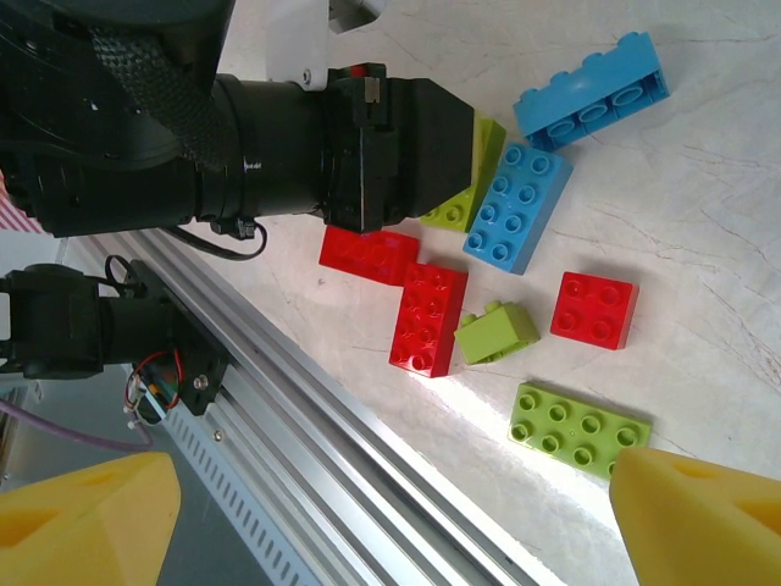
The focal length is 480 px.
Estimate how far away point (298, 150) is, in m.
0.19
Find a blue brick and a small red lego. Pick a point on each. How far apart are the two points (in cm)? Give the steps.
Blue brick: at (530, 180), depth: about 24.6 cm
Small red lego: at (594, 305), depth: about 22.5 cm
Difference across the image: about 6.9 cm
Depth difference = 24.6 - 22.5 = 2.1 cm
Straight-line distance = sqrt(difference across the image^2 + depth difference^2) = sqrt(6.9^2 + 2.1^2) = 7.2 cm
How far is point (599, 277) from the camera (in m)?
0.22
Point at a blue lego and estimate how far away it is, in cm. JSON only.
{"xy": [619, 82], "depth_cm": 21.2}
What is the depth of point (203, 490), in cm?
43.2
